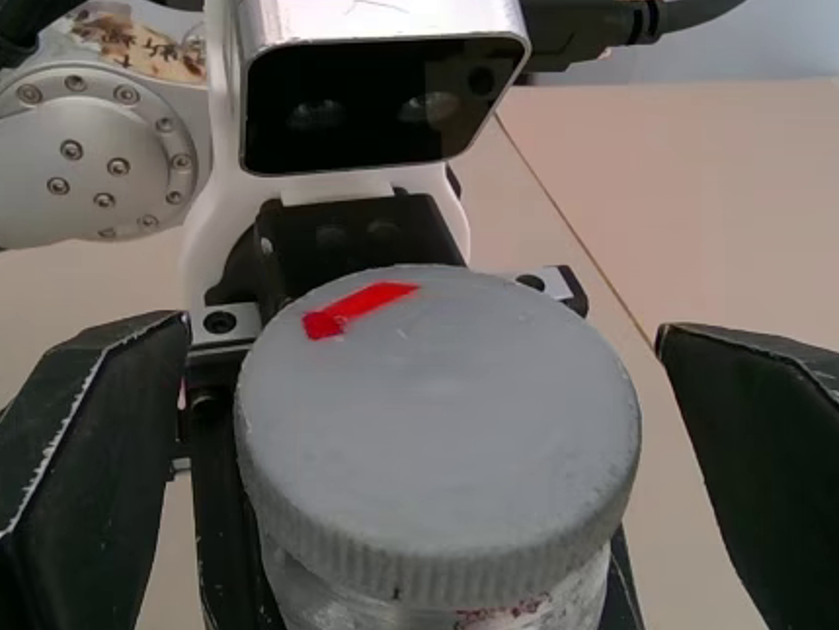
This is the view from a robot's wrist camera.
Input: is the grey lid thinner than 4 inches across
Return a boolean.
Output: true
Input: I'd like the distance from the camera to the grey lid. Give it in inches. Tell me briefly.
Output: The depth is 3 inches.
